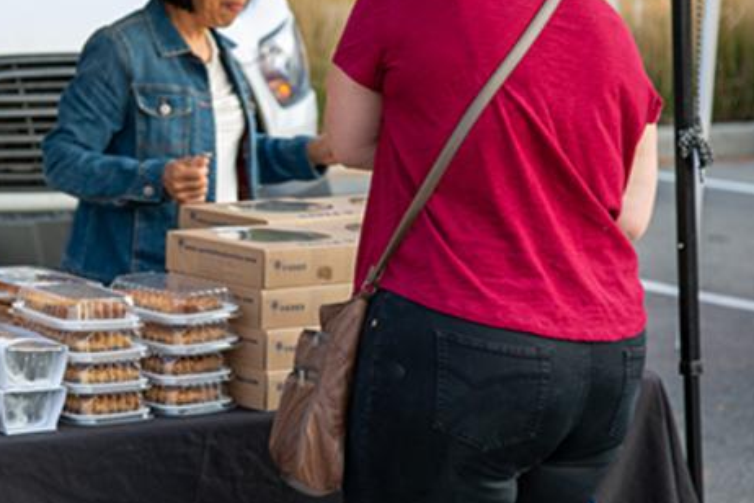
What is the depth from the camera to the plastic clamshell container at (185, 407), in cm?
388.5
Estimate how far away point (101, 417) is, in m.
3.783
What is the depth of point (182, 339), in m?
3.876
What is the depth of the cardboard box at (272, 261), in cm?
400.4
